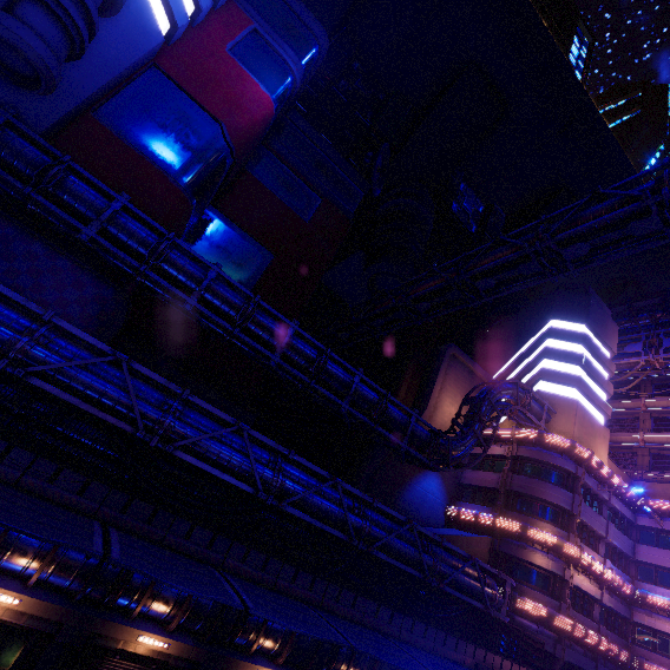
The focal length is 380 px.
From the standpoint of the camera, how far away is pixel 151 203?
67.2 feet

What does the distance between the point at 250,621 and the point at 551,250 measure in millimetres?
21319

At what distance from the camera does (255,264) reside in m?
31.9

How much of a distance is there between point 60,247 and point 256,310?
9.27m

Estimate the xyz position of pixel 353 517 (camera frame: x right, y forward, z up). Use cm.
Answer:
(84, 1694, -827)

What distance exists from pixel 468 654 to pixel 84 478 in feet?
71.6

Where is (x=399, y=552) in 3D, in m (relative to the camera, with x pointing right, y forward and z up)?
(3.09, 17.83, -10.44)

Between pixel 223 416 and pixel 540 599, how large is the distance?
2632 cm

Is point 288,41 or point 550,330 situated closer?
point 288,41

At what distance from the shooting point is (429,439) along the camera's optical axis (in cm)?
2504

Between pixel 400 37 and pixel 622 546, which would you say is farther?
pixel 400 37

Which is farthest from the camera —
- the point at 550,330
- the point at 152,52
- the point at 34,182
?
the point at 550,330

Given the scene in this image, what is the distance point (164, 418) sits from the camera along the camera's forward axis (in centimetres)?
1367

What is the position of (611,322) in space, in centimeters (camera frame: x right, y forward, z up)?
(3023, 4058, 133)

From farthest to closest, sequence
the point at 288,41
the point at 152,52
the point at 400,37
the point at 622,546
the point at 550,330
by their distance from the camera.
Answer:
the point at 400,37, the point at 550,330, the point at 622,546, the point at 288,41, the point at 152,52

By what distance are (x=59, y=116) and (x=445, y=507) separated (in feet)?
124

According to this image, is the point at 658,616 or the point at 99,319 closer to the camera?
the point at 99,319

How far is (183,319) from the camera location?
90.8ft

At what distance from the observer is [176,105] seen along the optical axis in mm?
22575

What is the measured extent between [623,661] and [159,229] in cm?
4378

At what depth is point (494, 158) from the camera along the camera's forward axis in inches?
2497

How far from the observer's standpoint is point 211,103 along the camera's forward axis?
23.6 metres

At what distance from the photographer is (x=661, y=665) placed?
1071 inches
